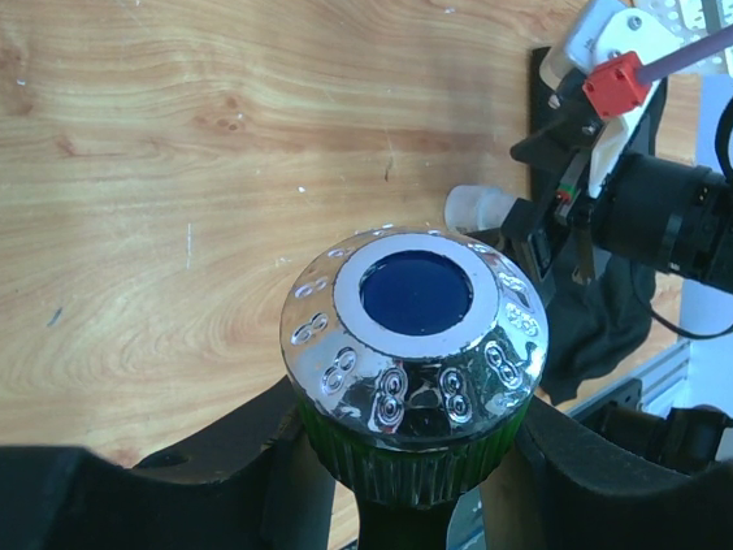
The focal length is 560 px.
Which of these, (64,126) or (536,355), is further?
(64,126)

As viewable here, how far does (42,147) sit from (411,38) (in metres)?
0.22

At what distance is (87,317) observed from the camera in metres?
0.25

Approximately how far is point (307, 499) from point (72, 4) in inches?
8.92

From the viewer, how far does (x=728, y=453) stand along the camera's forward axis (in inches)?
19.57

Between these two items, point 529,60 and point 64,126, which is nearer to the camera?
point 64,126

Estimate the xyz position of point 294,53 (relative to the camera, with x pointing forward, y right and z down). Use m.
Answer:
(0.300, -0.037, -0.116)

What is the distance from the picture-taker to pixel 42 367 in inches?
9.43

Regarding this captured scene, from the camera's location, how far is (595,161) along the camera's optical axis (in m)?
0.27

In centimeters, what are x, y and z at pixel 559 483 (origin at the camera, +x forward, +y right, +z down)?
(5.9, 2.1, 2.3)

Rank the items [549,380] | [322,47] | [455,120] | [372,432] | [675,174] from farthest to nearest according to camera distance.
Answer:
1. [549,380]
2. [455,120]
3. [322,47]
4. [675,174]
5. [372,432]

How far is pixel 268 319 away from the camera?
31.0 centimetres

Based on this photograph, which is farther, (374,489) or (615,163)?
(615,163)

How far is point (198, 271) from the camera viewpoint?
280mm

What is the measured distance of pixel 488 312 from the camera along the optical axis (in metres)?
0.07

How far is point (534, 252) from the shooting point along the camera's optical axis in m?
0.28

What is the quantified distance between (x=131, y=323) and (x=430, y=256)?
0.716 feet

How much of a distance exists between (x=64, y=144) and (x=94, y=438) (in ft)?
0.42

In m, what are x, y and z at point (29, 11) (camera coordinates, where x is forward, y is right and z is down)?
(0.222, -0.126, -0.099)

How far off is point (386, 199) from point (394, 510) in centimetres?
29.0

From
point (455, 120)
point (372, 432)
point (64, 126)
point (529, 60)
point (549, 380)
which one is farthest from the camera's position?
point (549, 380)

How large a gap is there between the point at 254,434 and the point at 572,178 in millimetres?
232

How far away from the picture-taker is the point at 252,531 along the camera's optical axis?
64 millimetres
